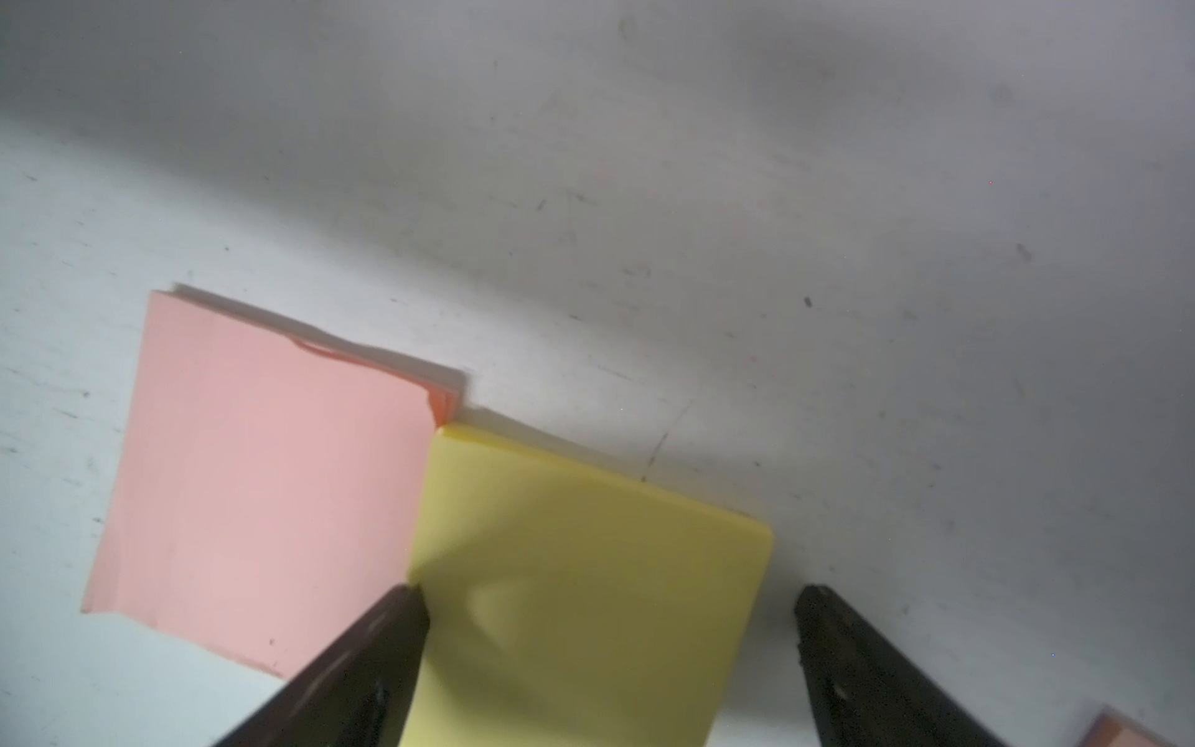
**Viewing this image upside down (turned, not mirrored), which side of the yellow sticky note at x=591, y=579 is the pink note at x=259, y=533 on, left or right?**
Right

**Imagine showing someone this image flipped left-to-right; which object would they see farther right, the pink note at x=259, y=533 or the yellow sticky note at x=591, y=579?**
The pink note

